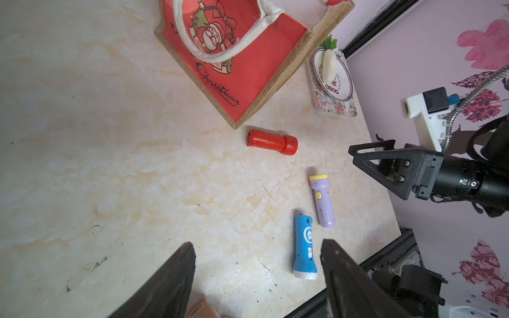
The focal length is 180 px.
Input: How much lateral travel brings the tool tip in line with the red flashlight in inches?
Output: right by 0.4
Input: With 20 inches more along my pointing direction, would I still be short of the red flashlight? True or false?
Output: false
